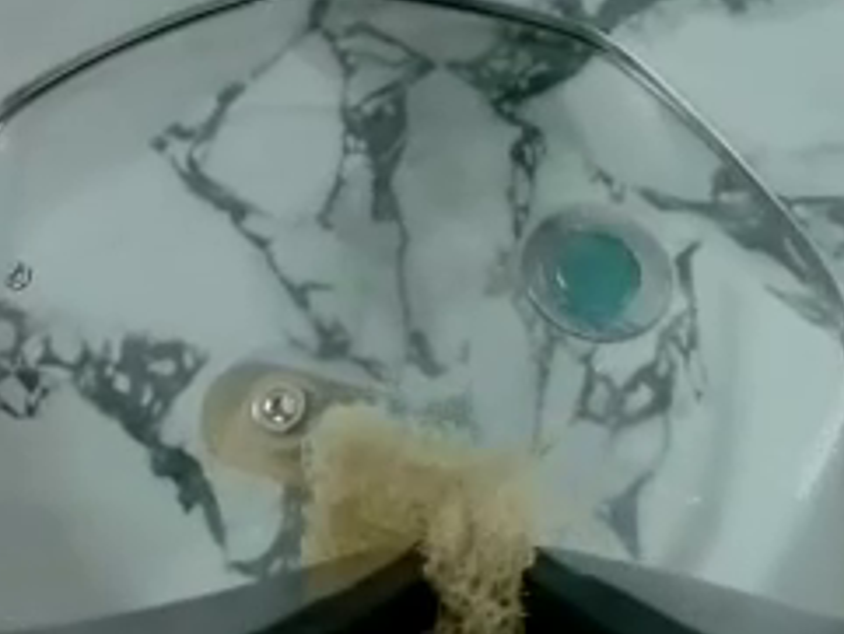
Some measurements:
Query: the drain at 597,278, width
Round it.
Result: That'd be about 6cm.
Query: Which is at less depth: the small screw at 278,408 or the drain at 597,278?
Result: Closer: the small screw
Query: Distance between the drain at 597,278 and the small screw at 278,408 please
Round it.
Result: My estimate is 12cm.
